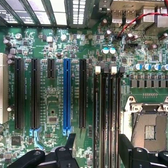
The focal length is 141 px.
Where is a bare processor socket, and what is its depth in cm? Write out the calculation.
Location: (149, 130)
Endpoints: (148, 102), (148, 149)
Size in the image = 149 - 102 = 47 px
Actual size ≈ 6.7 cm
Distance = focal length * actual size / size in the image = 141 * 6.7 / 47 = 20.1 cm
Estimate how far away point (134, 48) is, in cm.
19.5
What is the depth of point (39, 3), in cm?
13.3
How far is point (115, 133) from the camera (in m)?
0.192
